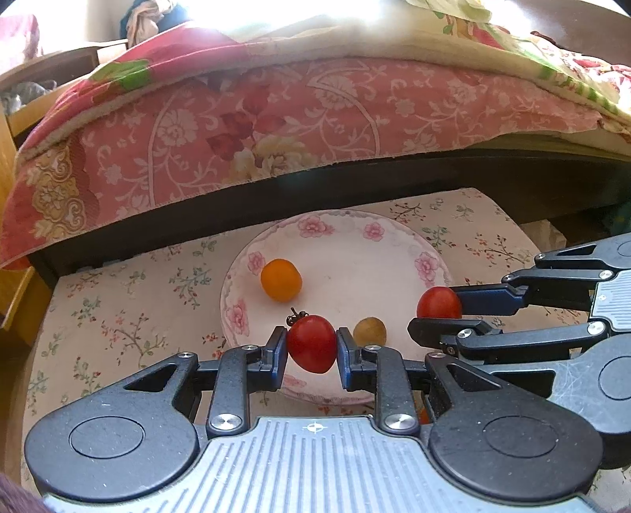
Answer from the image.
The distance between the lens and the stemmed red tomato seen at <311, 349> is 13.8 centimeters.
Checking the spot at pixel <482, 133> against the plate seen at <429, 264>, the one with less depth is the plate seen at <429, 264>.
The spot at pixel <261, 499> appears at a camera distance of 3.6 centimeters.
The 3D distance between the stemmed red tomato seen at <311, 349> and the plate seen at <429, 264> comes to 14.5 centimeters.
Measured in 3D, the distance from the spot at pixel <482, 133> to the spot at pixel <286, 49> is 25.7 centimeters.
